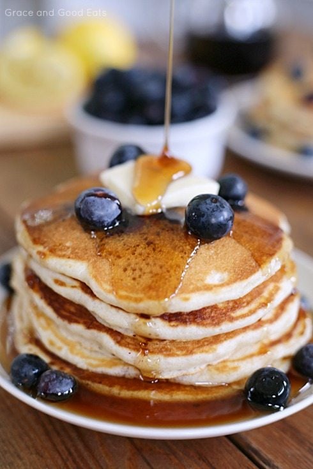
Query: What does the top pancake located at column 151, row 255 measure lengthwise?
Result: I make the top pancake located at column 151, row 255 about 9.4 centimeters.
Query: What does the pat of butter measure lengthwise?
Result: I make the pat of butter about 4.5 centimeters.
Query: What does the white bowl located at column 151, row 138 measure lengthwise?
Result: I make the white bowl located at column 151, row 138 about 8.0 centimeters.
Query: What does the bowl of blueberries located at column 144, row 117 measure lengthwise?
Result: I make the bowl of blueberries located at column 144, row 117 about 8.7 centimeters.
Query: How wide does the hand have to open to take the lemon located at column 100, row 44?
Result: roughly 5.7 centimeters
Query: Which is closest to the camera between the lemon located at column 100, row 44 and the top pancake located at column 151, row 255?
Result: The top pancake is closer.
